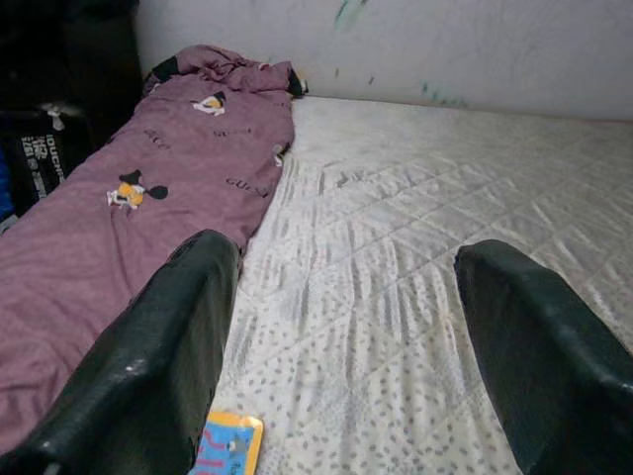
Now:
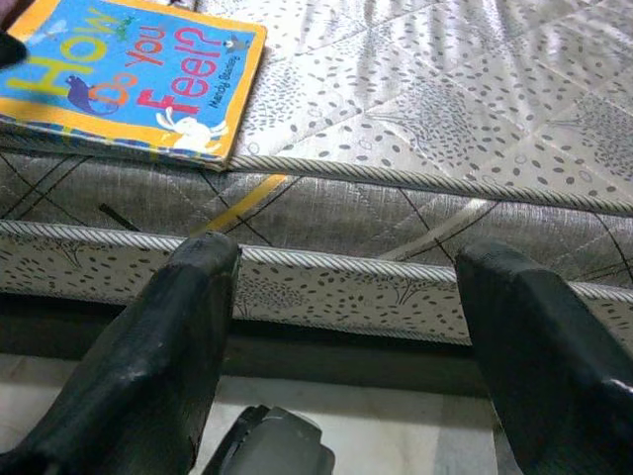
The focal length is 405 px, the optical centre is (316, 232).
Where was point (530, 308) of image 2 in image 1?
on the gripper
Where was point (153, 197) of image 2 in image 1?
out of view
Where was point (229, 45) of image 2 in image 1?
[232, 447]
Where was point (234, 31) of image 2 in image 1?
[237, 427]
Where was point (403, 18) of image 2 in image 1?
[379, 372]
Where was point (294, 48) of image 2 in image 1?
[286, 427]
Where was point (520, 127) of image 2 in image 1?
out of view
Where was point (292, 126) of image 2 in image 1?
out of view
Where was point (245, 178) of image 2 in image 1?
out of view
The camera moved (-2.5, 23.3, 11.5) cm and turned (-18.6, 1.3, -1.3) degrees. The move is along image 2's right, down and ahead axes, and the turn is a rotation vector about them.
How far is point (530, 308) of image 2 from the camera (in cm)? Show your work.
Same point in image 1: it moves with the camera, so can't triangulate
Depth by eye ≈ 6.7 cm
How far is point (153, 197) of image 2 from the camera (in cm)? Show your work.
Same point in image 1: out of view, so can't triangulate
Depth by eye ≈ 28.5 cm
